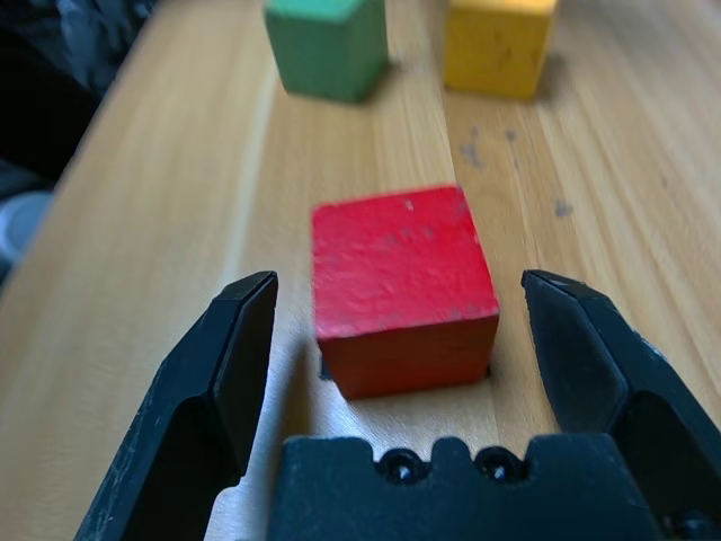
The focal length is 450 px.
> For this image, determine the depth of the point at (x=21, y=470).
It's 12.4 cm away.
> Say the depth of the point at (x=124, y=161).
Close to 20.1 cm.
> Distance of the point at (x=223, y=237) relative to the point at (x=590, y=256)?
Looks like 12.9 cm.
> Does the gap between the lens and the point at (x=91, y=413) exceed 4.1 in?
Yep
